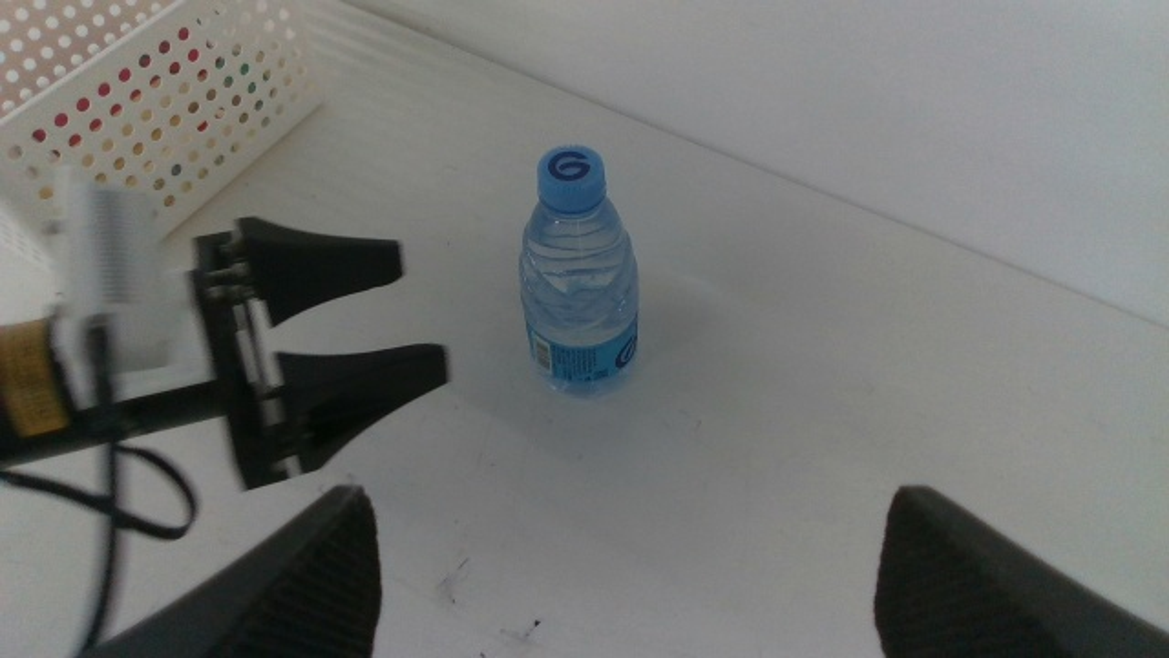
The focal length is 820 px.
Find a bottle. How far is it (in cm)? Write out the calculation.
Location: (578, 265)
Edge pixels: (519, 275), (636, 267)
Span in pixels = √((636 − 519)² + (275 − 267)²) = 117 px
Physical span ≈ 6.0 cm
Distance from the camera = focal length × physical span / span in pixels = 820 × 6.0 / 117 = 42.1 cm
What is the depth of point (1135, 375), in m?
0.49
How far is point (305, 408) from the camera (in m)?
0.31
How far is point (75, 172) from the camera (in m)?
0.48
